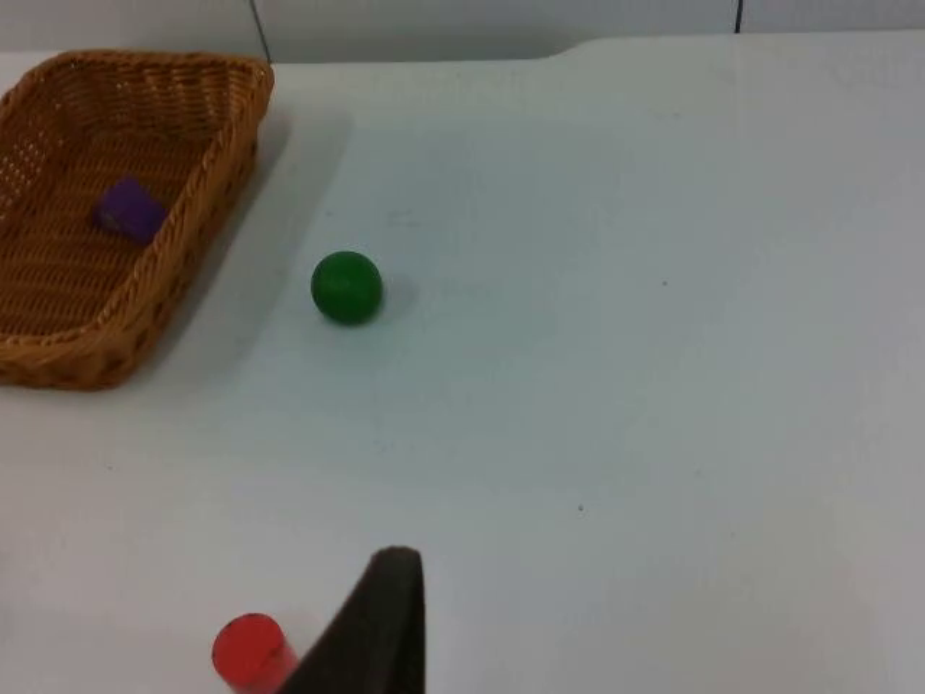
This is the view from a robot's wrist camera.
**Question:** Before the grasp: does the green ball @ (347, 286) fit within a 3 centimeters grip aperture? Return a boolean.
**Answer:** false

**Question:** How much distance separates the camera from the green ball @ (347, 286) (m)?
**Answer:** 0.52 meters

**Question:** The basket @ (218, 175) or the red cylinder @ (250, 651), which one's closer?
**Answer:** the red cylinder

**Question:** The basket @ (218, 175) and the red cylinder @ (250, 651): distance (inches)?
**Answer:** 13 inches

